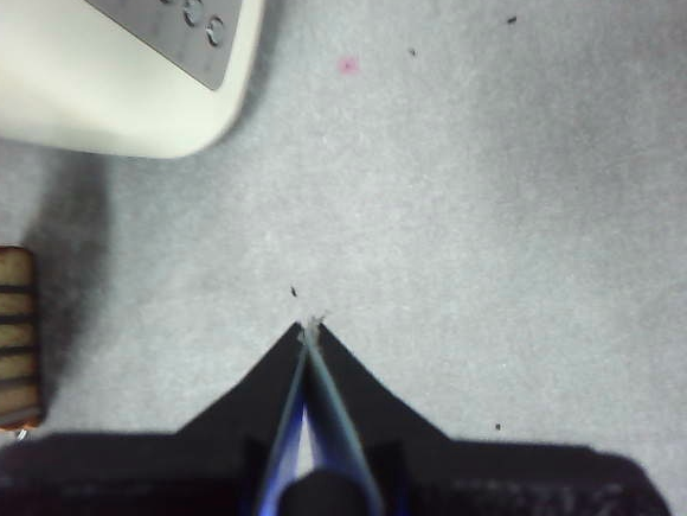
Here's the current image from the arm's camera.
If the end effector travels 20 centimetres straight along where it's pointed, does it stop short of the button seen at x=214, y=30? no
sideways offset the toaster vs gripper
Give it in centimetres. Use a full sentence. I need to move sideways to line up with the toaster, and the move is 7.9 centimetres left.
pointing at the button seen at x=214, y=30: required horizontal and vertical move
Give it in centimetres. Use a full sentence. Relative to where the gripper currently aims, the button seen at x=214, y=30 lies 4.9 centimetres left and 6.9 centimetres up.
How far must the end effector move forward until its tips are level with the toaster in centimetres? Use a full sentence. The toaster lies ahead of the gripper tips, along the gripper axis, by 10.2 centimetres.
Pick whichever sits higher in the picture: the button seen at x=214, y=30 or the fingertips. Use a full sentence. In the picture, the button seen at x=214, y=30 appears higher than the fingertips.
